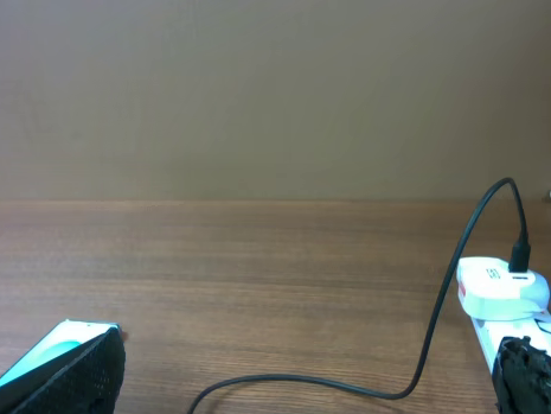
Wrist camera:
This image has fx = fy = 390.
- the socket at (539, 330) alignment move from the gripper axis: 191 mm right, 152 mm down
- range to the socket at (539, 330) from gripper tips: 304 mm
